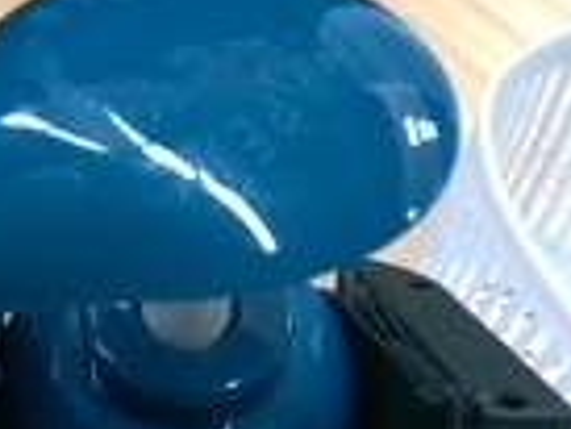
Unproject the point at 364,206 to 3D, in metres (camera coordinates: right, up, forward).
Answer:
(0.005, 0.000, 0.062)

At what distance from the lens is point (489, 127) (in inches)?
9.93

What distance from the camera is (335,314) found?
9.8 cm

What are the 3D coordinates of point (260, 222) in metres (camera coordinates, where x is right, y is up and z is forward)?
(-0.002, -0.001, 0.059)

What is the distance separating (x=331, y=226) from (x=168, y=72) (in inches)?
0.57

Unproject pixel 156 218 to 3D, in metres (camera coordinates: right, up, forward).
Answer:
(-0.008, 0.000, 0.057)

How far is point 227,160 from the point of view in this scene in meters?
0.06

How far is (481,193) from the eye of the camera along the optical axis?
24.5cm

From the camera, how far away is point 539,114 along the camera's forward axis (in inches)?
11.93

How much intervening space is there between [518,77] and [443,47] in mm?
156

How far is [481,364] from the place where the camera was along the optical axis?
0.278ft

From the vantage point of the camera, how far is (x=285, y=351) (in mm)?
84

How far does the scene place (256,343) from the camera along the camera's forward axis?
82mm

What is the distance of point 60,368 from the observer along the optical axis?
0.08 meters
